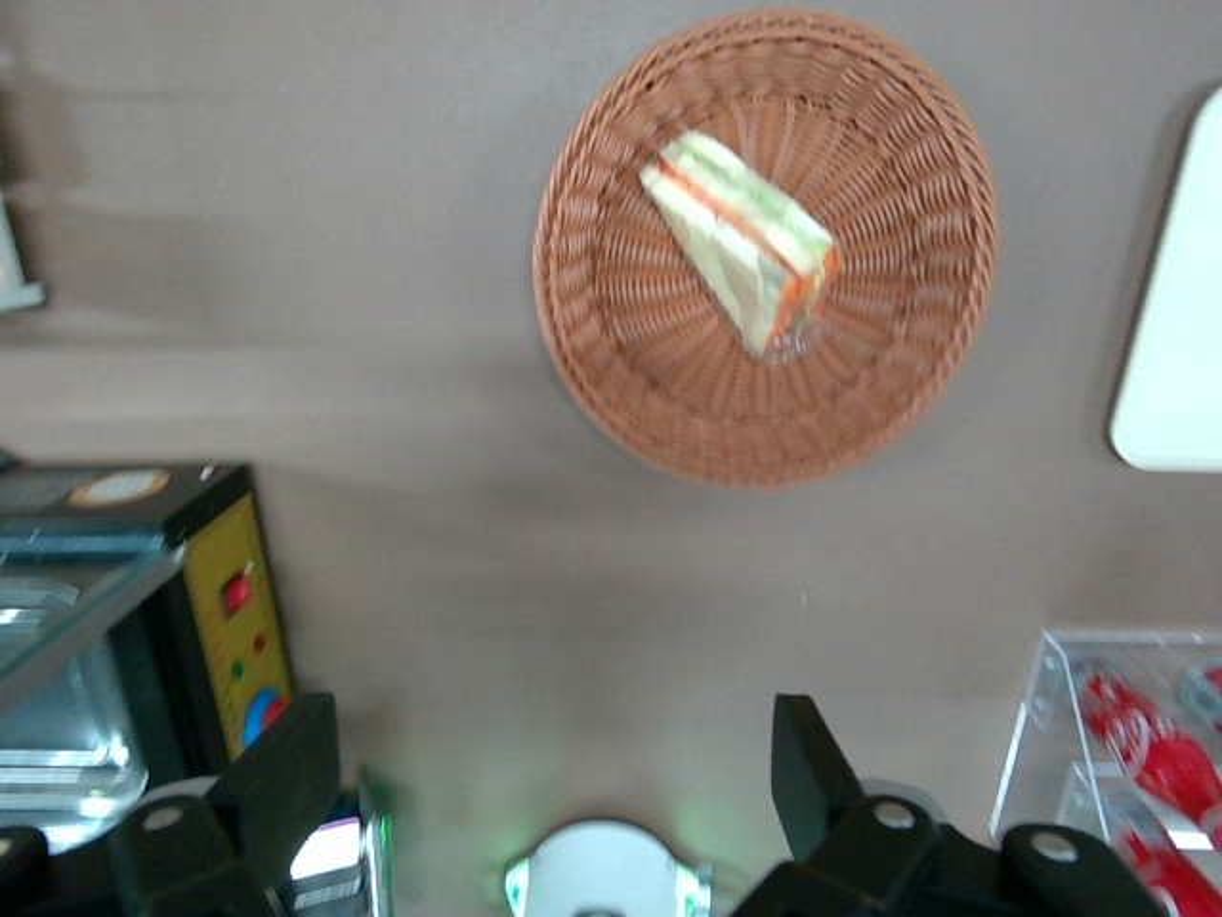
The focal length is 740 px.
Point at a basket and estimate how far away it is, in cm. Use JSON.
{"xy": [632, 363], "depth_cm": 53.2}
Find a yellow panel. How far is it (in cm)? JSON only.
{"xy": [212, 614], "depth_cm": 52.1}
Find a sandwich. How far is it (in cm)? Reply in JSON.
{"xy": [739, 239], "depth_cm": 41.7}
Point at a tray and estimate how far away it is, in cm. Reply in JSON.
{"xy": [1177, 342], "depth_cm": 52.7}
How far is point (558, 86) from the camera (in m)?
0.487
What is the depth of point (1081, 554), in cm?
59.0
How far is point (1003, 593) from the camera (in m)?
0.603
